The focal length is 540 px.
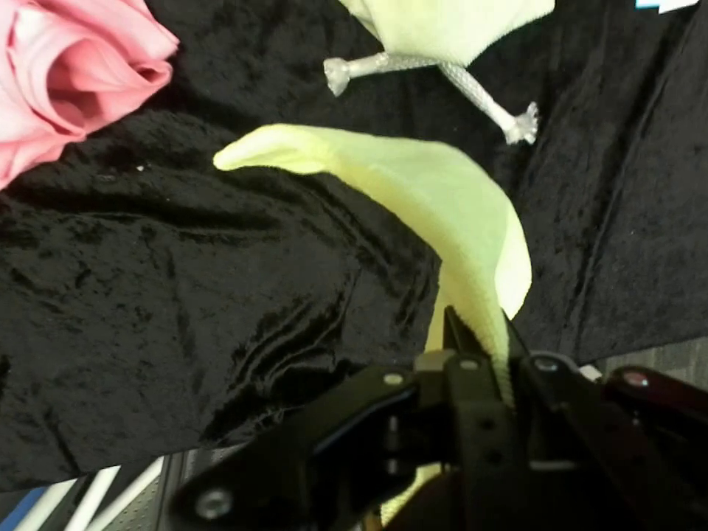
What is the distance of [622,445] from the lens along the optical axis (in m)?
0.09

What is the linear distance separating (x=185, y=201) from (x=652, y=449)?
0.42m

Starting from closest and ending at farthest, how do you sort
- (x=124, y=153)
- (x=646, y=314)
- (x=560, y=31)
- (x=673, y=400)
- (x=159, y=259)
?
(x=673, y=400) < (x=560, y=31) < (x=124, y=153) < (x=159, y=259) < (x=646, y=314)

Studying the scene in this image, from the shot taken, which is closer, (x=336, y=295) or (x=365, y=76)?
(x=365, y=76)

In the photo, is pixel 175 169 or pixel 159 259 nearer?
pixel 175 169

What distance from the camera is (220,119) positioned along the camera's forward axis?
42.4cm

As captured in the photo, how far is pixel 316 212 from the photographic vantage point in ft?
1.50

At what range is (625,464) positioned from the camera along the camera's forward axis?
85mm

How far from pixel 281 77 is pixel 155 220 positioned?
0.16 meters

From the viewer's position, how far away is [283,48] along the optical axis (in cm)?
40.3

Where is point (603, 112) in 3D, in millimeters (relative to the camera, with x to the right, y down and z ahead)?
(200, -122, 425)

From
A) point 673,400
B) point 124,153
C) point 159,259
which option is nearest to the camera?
point 673,400

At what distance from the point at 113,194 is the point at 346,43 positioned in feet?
0.73

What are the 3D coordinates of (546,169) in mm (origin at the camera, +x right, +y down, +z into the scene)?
(161, -80, 444)

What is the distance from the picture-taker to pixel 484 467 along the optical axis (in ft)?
0.28

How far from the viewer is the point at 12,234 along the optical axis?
1.520 feet

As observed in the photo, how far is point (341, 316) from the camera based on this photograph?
500 mm

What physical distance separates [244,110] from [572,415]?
374mm

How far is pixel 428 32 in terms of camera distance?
32.5 centimetres

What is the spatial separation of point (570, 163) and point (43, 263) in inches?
17.87

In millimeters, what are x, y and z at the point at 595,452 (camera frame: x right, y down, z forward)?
(41, 32, 90)

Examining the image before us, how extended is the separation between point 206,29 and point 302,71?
7.3cm

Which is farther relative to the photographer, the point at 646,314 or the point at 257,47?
the point at 646,314
